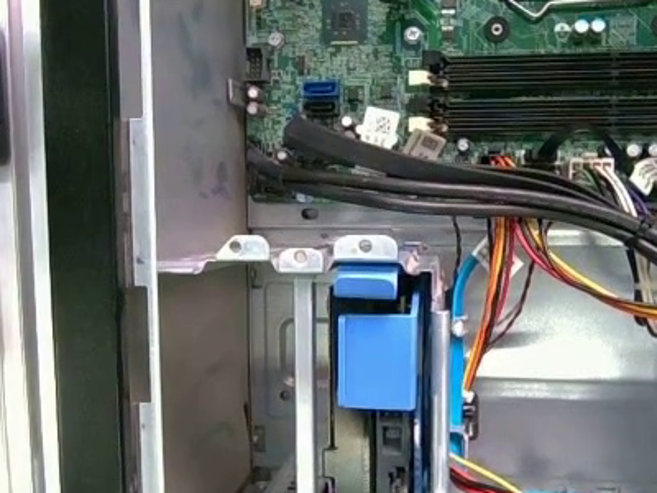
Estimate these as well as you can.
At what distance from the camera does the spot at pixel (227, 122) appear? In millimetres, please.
I'd estimate 308 mm.
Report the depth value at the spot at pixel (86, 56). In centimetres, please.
About 17.1 cm.
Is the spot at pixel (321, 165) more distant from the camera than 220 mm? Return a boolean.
true
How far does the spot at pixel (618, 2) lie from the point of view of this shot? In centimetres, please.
That's 29.0 cm.
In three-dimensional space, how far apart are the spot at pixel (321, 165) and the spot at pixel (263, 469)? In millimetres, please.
Looks like 163 mm.
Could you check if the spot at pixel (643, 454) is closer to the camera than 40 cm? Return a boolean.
true
